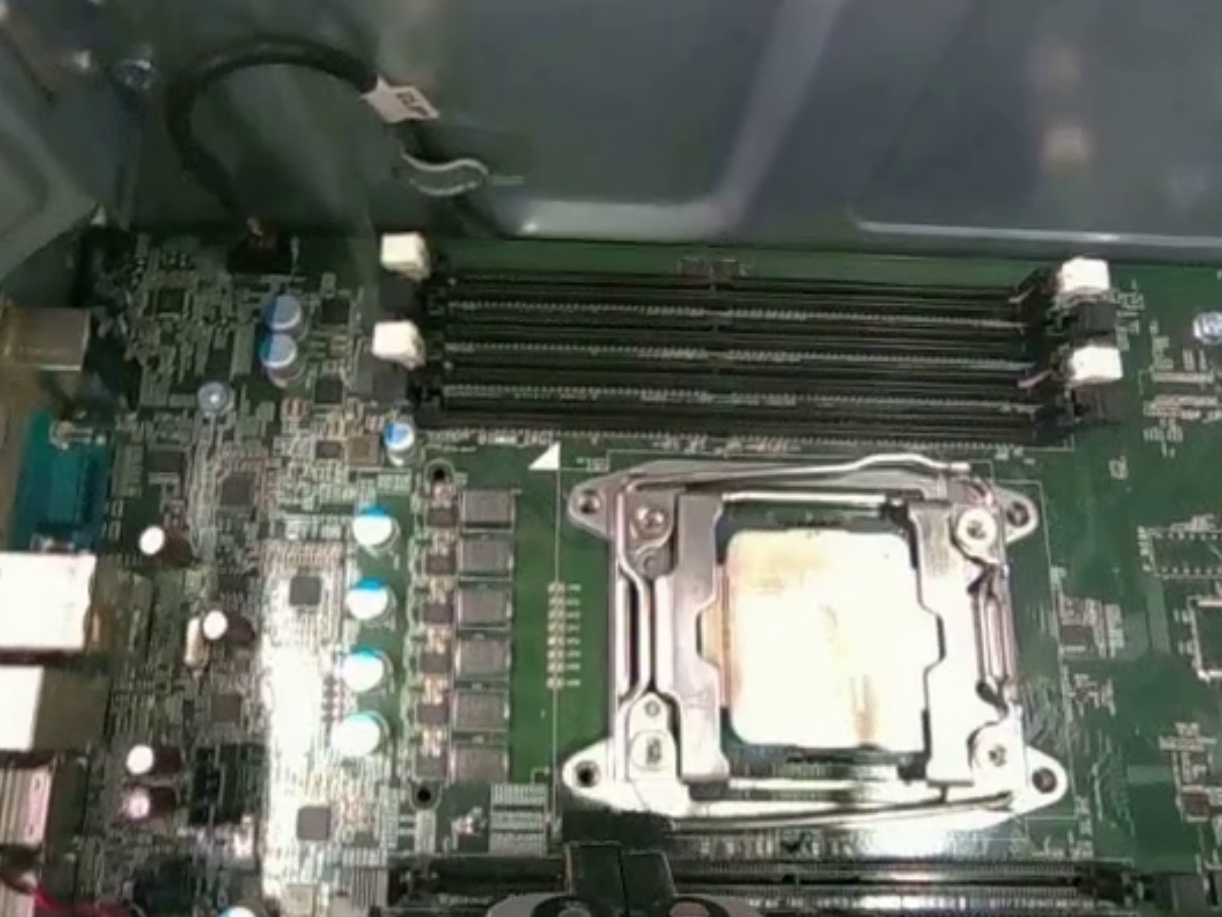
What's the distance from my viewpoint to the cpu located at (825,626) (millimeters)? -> 188 millimeters
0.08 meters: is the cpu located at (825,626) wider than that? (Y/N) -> N
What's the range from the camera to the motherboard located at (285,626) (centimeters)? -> 19.1 centimeters
